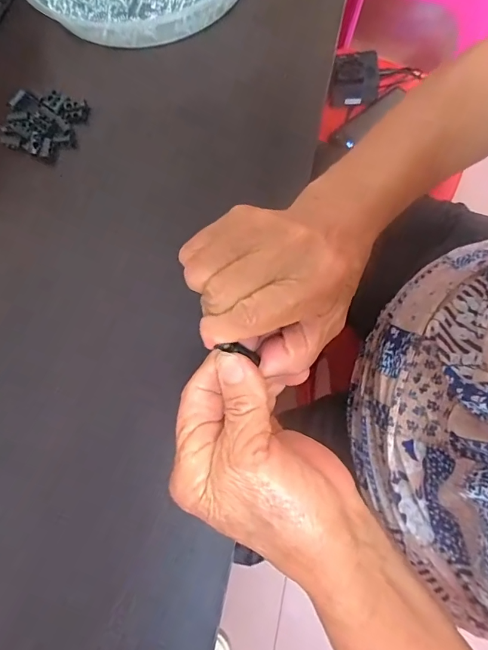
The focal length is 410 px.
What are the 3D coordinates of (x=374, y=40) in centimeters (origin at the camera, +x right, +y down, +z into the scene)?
(38.8, -84.1, 109.8)

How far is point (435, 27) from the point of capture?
1.044m

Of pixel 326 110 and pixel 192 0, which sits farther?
pixel 326 110

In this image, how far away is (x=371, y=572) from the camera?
200mm

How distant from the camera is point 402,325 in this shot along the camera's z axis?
1.134 feet

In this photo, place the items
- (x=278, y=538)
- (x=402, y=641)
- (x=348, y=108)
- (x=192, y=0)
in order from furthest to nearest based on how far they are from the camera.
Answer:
1. (x=348, y=108)
2. (x=192, y=0)
3. (x=402, y=641)
4. (x=278, y=538)

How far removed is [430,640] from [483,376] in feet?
0.457

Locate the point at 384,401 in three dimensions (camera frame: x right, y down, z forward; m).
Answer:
(0.113, 0.059, 0.337)

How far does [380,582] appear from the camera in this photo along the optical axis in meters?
0.205

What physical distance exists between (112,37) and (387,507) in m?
0.474

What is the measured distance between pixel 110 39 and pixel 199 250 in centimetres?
28.7

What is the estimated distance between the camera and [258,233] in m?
0.191

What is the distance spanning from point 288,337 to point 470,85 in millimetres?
203

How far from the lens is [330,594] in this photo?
7.59 inches

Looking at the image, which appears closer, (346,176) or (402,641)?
(402,641)

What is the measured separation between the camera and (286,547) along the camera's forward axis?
18.7 centimetres

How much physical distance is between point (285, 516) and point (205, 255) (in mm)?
123

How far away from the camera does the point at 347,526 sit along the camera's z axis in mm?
196

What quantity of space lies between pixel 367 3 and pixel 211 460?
1292 mm

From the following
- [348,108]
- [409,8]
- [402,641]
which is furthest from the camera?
[409,8]

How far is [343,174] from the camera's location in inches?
9.66

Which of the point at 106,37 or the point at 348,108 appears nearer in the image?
the point at 106,37

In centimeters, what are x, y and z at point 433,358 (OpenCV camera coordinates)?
(14.4, 2.3, 31.4)
